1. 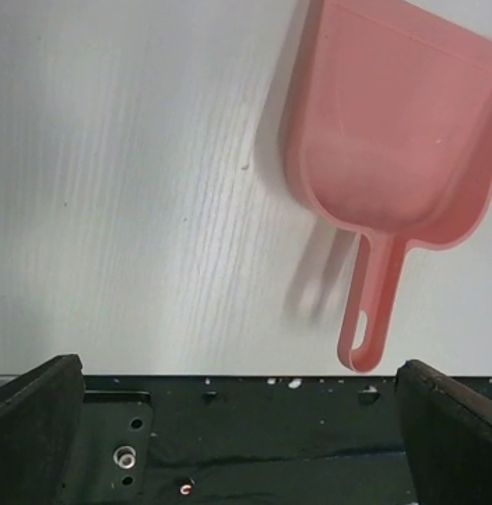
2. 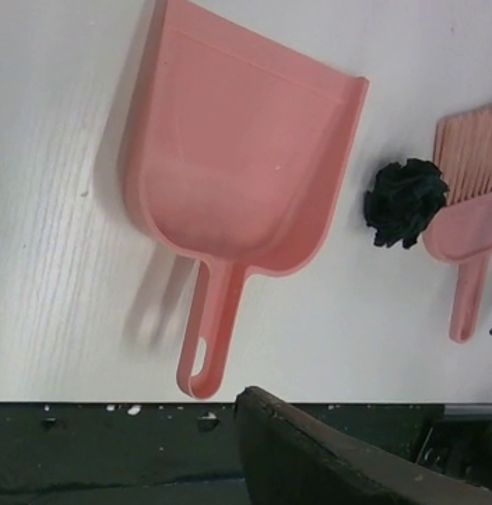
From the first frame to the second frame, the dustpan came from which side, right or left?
right

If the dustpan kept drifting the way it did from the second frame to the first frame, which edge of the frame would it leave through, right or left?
right

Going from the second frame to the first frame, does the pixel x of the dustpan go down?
no

